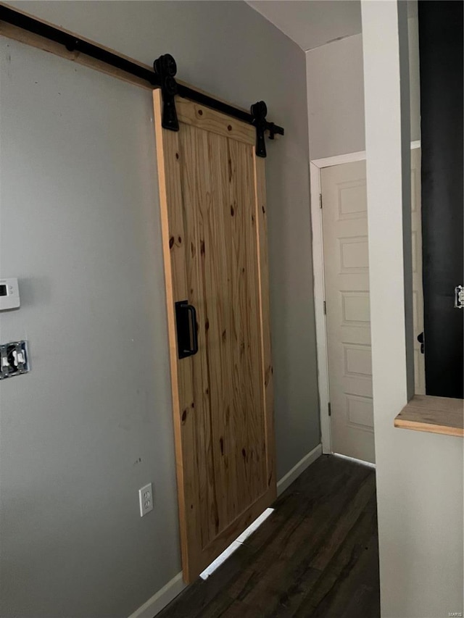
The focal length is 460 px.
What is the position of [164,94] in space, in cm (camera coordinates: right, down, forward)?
(-28, -89, 190)

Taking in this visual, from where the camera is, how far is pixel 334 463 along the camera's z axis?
331 centimetres

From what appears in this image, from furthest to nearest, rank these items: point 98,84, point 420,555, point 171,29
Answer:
point 171,29 → point 98,84 → point 420,555

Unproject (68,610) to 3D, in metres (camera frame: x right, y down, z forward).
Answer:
(-0.58, 1.06, 1.61)

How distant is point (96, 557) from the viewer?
1.71 metres

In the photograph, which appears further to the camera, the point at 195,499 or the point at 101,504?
the point at 195,499

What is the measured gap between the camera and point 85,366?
1.68 m

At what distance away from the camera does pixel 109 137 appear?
1749 millimetres

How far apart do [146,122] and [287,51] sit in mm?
1613

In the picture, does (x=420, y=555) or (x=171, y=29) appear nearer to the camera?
(x=420, y=555)

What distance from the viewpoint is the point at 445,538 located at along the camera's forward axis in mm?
1371

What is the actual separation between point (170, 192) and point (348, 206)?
65.3 inches

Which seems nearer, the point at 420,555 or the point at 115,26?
the point at 420,555

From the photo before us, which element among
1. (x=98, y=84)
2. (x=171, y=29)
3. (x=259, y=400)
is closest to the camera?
(x=98, y=84)

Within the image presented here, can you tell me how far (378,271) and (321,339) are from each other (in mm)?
2049

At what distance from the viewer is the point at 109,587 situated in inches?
69.5

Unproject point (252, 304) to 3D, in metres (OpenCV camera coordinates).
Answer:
(0.12, -0.02, 2.56)

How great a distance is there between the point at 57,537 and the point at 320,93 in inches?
121

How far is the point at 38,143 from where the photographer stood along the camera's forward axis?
151 cm

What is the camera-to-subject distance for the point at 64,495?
5.25 feet

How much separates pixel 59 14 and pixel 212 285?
1.22 m

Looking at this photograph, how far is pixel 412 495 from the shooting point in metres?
1.42

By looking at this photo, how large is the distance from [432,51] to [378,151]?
3.66 feet
